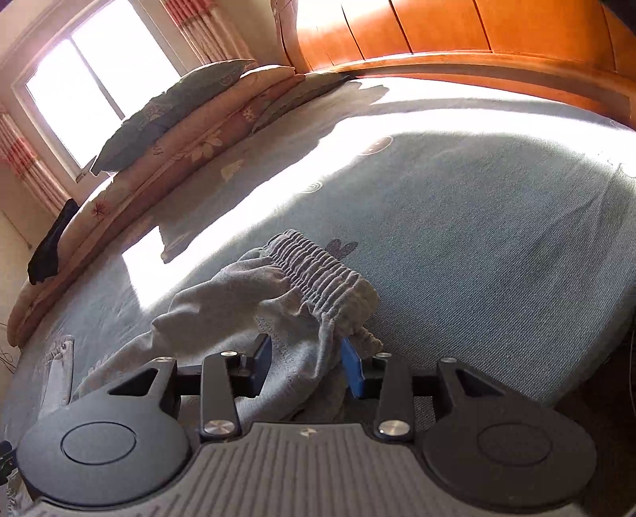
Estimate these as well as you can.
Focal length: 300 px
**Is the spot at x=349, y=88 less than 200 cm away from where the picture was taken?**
Yes.

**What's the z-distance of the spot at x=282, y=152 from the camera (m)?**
Approximately 0.62 m.

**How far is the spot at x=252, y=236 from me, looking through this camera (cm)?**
Approximately 41 cm.

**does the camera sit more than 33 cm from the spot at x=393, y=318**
No.

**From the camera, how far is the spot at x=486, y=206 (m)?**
Approximately 0.23 m.

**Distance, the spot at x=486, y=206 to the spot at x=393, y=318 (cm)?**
Approximately 14 cm.

